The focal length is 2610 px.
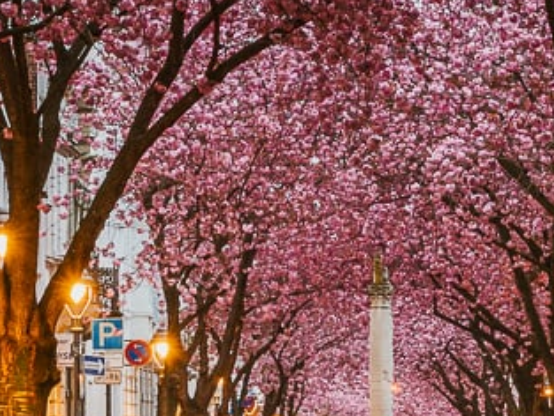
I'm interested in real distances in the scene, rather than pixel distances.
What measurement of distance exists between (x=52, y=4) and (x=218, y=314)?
115 feet

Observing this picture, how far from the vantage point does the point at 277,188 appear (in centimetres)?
4942

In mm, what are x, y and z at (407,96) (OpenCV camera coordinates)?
(2109, -1797, 42087)

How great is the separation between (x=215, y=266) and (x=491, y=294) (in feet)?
32.4

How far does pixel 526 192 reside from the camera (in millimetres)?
43405

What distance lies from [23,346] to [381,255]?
27655 millimetres

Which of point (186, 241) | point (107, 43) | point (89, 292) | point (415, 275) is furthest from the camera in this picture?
point (415, 275)

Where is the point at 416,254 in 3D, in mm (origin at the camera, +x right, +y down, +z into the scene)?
(3001, 988, 56077)

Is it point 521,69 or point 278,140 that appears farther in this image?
point 278,140

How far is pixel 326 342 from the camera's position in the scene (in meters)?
77.9

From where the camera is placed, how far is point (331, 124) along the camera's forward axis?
43.6m

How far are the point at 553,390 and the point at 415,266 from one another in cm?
745

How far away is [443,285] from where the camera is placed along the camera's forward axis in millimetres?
58577

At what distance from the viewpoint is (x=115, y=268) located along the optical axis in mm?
58991

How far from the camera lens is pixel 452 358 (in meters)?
79.6

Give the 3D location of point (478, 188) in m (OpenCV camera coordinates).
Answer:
(3.69, -0.36, 47.68)

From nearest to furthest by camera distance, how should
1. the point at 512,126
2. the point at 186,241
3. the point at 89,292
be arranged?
the point at 89,292 < the point at 512,126 < the point at 186,241

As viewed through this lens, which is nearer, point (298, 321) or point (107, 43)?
point (107, 43)

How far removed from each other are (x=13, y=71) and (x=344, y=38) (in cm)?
334

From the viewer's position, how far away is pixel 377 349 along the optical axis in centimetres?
5204

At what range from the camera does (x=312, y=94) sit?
123 feet

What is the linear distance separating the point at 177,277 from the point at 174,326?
985mm

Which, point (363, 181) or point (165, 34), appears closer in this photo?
point (165, 34)
